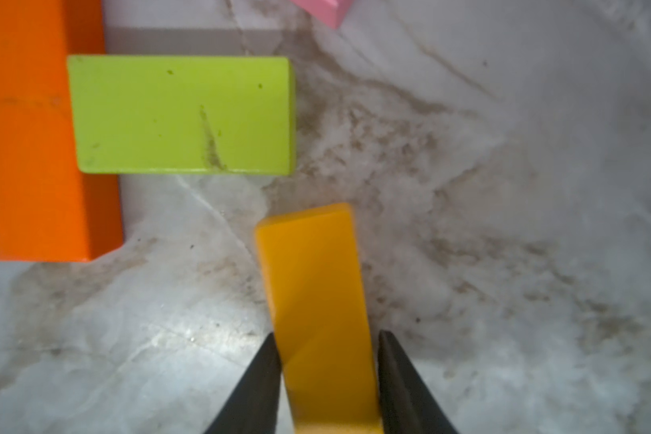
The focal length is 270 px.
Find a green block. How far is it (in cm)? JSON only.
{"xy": [182, 114], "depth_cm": 7.5}
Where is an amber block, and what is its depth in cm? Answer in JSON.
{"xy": [313, 279], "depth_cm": 7.9}
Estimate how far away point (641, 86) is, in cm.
8.7
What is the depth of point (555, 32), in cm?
8.5
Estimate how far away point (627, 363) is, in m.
0.100
